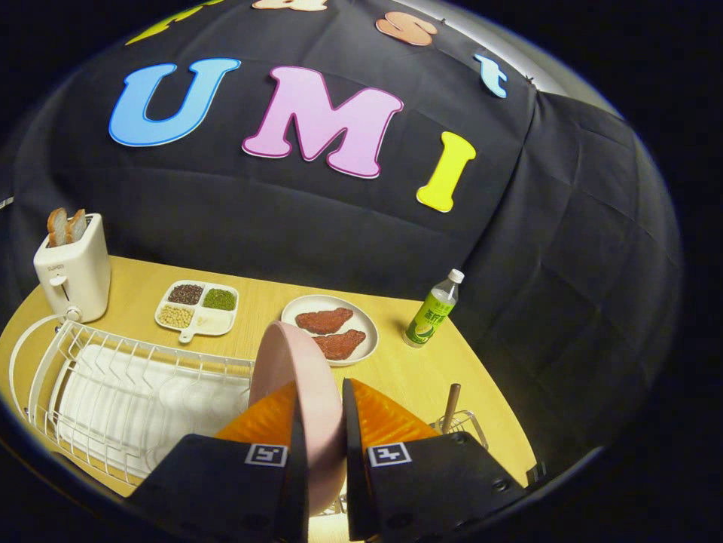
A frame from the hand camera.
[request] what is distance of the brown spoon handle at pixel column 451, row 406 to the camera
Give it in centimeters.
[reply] 24.3 cm
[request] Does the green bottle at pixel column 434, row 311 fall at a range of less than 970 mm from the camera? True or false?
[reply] True
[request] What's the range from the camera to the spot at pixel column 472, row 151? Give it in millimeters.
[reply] 651 mm
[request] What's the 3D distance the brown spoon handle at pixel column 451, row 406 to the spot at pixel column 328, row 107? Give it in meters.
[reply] 0.666 m
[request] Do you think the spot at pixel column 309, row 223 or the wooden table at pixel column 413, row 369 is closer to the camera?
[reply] The wooden table at pixel column 413, row 369
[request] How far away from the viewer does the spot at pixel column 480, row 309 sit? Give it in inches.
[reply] 35.2 in
